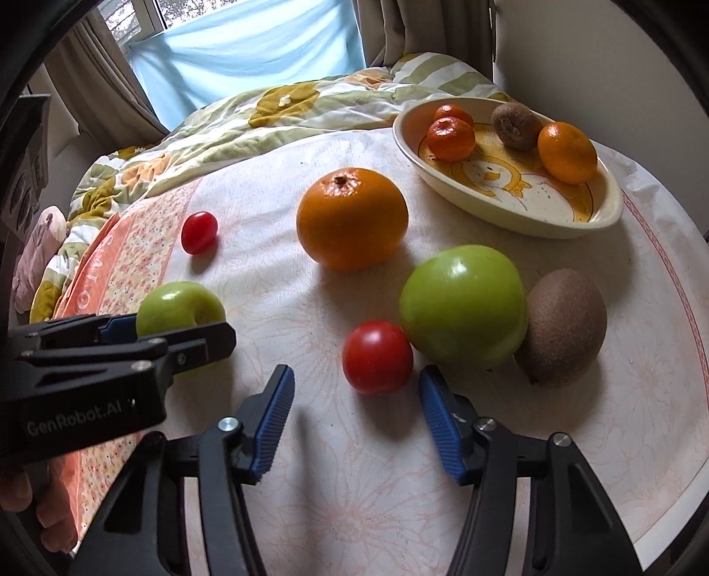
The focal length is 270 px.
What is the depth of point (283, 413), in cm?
9.9
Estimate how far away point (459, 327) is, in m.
0.091
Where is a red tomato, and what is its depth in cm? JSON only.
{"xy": [377, 356], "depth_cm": 10.8}
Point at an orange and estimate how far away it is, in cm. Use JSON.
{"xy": [353, 216], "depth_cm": 12.2}
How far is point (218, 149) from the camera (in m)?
0.616
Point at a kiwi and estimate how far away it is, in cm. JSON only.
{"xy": [565, 336], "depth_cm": 8.8}
